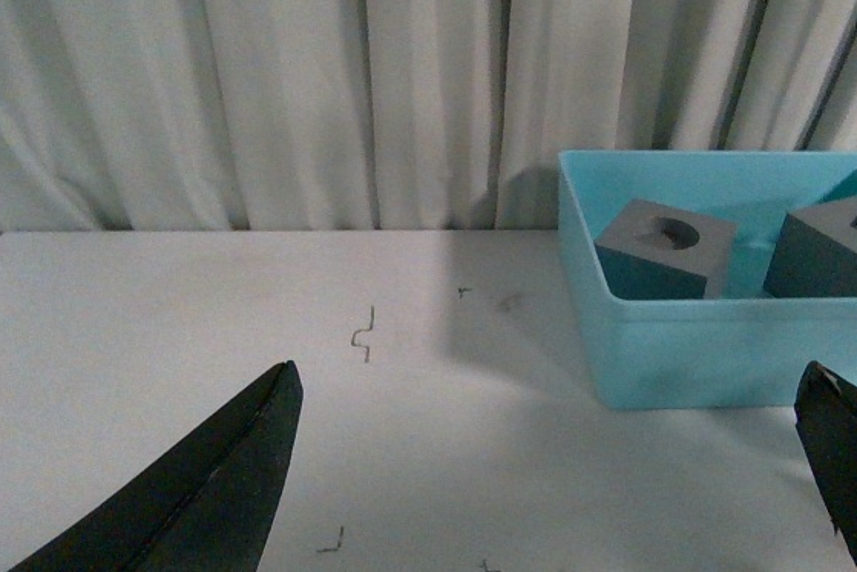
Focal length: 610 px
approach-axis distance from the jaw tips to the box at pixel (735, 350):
23.3 centimeters
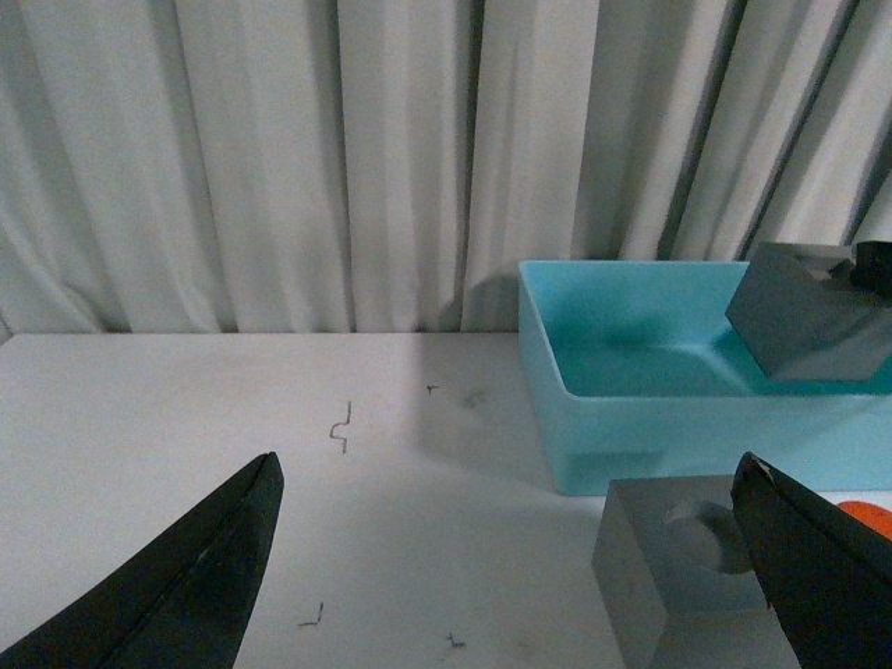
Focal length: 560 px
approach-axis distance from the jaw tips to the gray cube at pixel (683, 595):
9.4 centimeters
